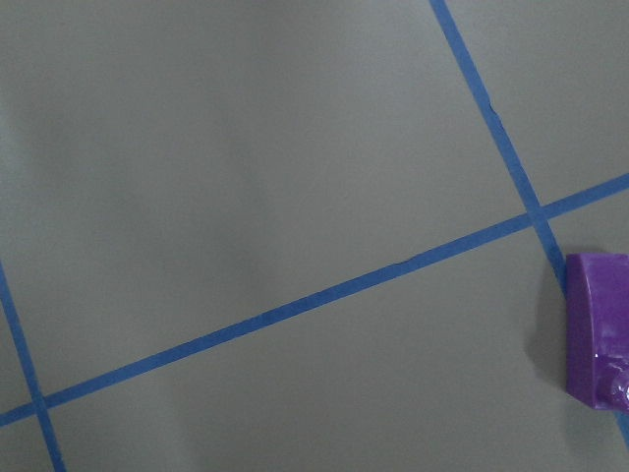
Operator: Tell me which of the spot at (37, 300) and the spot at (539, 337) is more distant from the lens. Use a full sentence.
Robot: Between the spot at (539, 337) and the spot at (37, 300), the one that lies farther from the camera is the spot at (37, 300).
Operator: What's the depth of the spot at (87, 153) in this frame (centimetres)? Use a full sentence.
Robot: From the lens, the spot at (87, 153) is about 36.5 centimetres away.
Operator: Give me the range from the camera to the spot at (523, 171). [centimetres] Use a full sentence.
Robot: The spot at (523, 171) has a depth from the camera of 32.1 centimetres.
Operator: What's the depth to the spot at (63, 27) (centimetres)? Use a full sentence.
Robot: In this image, the depth of the spot at (63, 27) is roughly 37.5 centimetres.
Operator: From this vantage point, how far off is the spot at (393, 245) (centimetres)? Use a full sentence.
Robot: In this image, the depth of the spot at (393, 245) is roughly 33.0 centimetres.
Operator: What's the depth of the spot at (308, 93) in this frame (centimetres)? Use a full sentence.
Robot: The z-distance from the camera to the spot at (308, 93) is 34.5 centimetres.
